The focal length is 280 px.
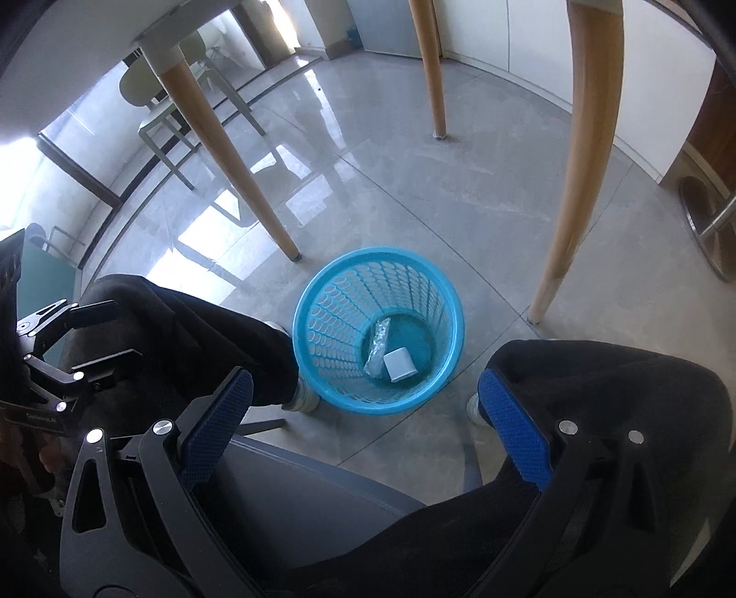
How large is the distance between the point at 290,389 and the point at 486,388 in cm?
51.2

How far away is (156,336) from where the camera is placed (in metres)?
0.254

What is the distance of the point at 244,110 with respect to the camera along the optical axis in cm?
101.1

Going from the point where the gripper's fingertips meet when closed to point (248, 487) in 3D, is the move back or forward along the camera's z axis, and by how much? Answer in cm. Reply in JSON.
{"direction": "forward", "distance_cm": 5.4}

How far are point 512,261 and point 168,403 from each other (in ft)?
2.369

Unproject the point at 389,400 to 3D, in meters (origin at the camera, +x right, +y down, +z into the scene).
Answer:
(0.037, 0.173, 0.429)

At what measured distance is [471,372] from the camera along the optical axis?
0.573 metres

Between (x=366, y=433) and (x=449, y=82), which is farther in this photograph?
(x=449, y=82)

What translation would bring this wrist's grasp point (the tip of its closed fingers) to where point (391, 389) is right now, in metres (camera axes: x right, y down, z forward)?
(0.053, 0.175, 0.457)

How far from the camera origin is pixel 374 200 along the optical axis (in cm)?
80.7

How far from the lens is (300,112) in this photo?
111.7 cm

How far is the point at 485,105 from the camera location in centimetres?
84.0

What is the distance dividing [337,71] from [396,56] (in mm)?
335

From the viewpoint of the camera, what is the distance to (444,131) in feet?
2.621

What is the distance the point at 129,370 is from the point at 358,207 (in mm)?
726

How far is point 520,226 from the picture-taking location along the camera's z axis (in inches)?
25.71

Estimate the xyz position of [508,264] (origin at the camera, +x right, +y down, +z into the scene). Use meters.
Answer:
(0.346, -0.065, 0.630)

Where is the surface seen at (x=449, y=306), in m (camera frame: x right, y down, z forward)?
(0.124, 0.022, 0.410)

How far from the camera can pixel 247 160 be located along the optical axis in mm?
1087

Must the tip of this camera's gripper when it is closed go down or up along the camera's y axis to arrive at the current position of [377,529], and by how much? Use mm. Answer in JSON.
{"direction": "down", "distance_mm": 133}

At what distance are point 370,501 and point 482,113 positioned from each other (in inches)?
44.26

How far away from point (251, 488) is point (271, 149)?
121.0cm

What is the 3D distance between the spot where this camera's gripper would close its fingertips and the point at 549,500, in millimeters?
98

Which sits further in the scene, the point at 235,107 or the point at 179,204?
the point at 235,107

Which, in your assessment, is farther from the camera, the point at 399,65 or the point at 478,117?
the point at 399,65

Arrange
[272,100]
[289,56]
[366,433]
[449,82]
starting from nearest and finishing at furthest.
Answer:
[366,433] → [449,82] → [272,100] → [289,56]

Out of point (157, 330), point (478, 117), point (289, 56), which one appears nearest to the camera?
point (157, 330)
